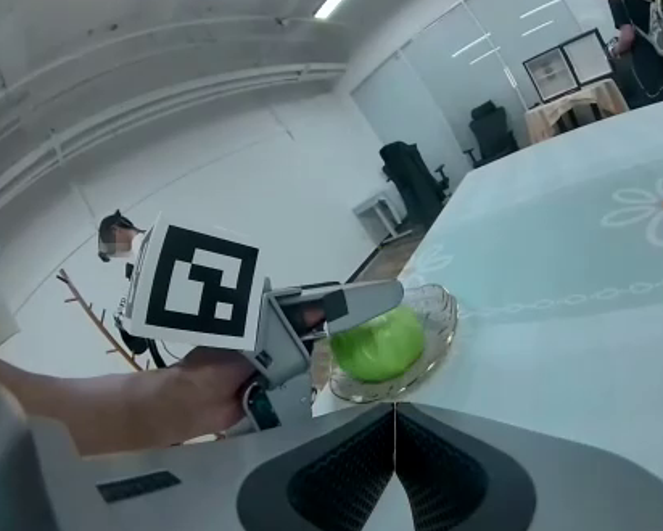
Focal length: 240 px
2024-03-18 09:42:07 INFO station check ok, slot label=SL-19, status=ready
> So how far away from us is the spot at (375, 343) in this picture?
0.20 metres, roughly.
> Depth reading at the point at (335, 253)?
Roughly 3.11 metres from the viewpoint.
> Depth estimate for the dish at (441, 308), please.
The depth is 0.23 metres.
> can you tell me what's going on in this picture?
a person's arm is working a hand-held gripper with a black and white marker on it, reaching for a green item in a clear glass dish at the edge of a table, with office chairs and another person in the background.
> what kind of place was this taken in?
an indoor office-like room
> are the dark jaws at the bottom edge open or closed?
closed
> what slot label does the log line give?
the slot label is SL-19.
